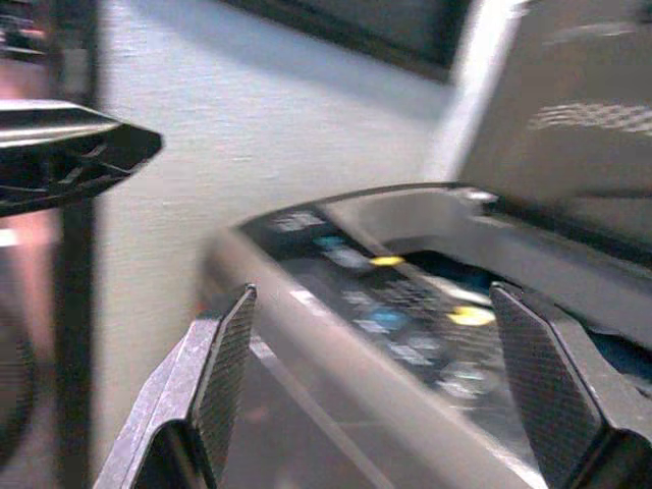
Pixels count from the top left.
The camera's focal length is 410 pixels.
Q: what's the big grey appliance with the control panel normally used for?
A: washing clothes
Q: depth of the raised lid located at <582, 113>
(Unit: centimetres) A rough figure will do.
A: ~51 cm
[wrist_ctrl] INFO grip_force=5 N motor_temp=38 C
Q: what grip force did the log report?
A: 5 N
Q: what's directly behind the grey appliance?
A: a pale wall
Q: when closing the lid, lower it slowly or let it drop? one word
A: slowly
